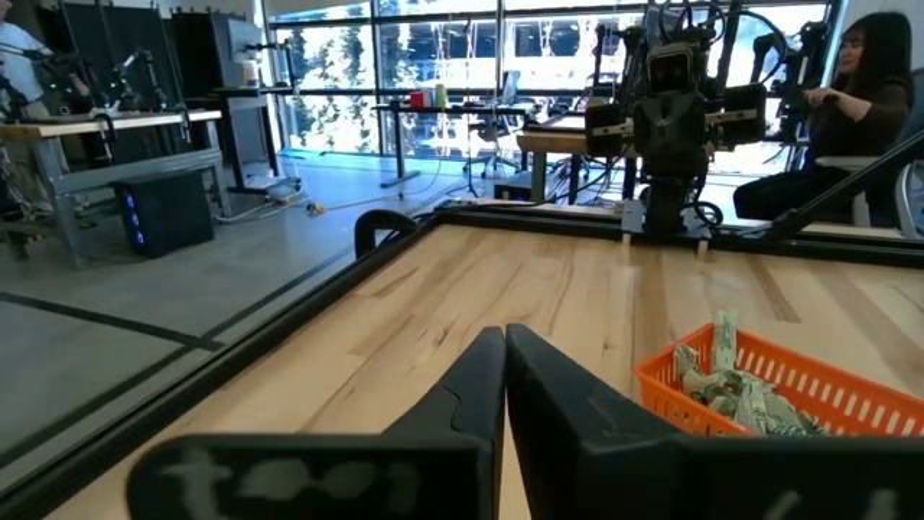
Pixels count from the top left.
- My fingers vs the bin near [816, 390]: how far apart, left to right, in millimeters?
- right: 230 millimeters
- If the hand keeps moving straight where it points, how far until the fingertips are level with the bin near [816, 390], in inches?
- 7 inches
